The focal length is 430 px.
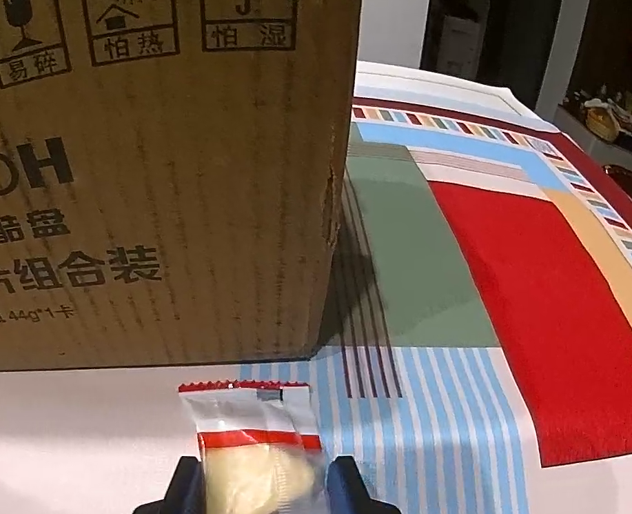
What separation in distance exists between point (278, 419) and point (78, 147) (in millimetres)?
94

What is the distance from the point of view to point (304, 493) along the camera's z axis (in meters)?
0.10

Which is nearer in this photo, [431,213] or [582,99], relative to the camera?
[431,213]

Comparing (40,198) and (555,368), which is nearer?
(40,198)

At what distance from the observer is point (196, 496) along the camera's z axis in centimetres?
9.2

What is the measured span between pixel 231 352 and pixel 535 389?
11.9 cm

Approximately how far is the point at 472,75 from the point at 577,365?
3444 millimetres

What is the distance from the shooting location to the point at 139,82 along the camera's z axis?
0.07 m

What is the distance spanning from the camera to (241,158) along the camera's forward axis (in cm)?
8.9

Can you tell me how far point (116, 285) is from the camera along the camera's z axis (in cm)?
10.8

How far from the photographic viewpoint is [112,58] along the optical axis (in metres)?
0.07

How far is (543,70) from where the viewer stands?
2.13 meters

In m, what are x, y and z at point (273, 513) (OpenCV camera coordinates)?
(-0.010, 0.069, 0.099)

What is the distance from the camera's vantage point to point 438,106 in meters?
0.40

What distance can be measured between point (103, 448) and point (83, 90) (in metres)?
0.11

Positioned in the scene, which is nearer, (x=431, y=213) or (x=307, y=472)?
(x=307, y=472)

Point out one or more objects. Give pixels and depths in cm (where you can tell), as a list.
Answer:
- clear snack packet (253, 463)
- tablecloth (535, 307): 18.5 cm

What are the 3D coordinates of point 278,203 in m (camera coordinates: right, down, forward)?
(-0.009, -0.012, 0.099)
